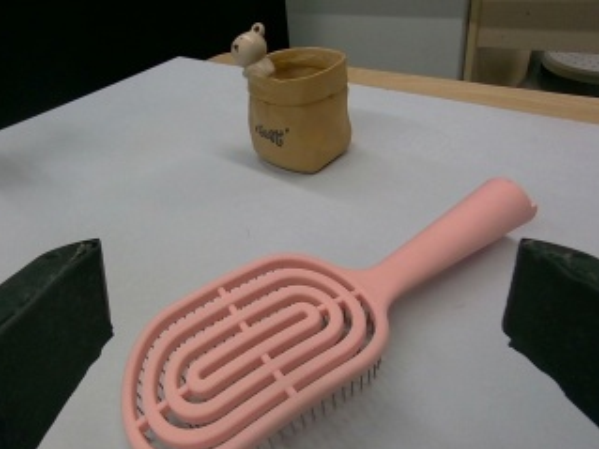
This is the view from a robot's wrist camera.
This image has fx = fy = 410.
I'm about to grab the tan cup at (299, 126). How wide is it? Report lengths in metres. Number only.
0.075
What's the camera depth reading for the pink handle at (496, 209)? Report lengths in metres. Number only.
0.209
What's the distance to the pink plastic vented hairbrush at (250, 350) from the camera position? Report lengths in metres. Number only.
0.159
